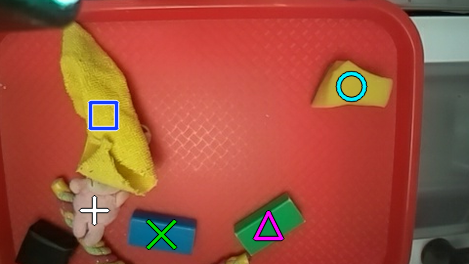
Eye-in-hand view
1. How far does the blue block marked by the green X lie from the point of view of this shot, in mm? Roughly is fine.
I'd estimate 294 mm.
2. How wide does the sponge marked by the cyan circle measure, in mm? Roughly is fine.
Just about 38 mm.
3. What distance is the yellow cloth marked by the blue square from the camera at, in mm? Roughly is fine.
Its depth is about 255 mm.
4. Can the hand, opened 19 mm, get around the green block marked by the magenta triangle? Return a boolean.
false
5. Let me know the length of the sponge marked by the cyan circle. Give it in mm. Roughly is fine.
Looks like 64 mm.
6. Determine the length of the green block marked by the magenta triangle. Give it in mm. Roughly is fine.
Around 61 mm, longest side.
